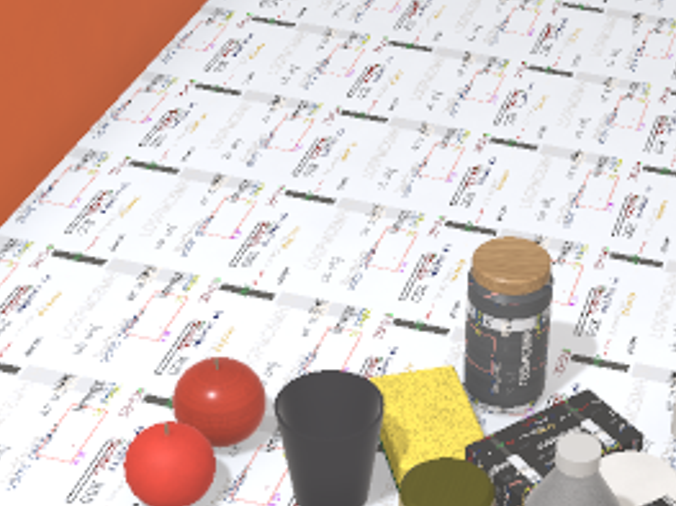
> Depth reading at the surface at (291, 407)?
129 centimeters.
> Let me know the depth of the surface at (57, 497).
132 centimeters.
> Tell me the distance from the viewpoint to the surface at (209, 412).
132 centimeters.
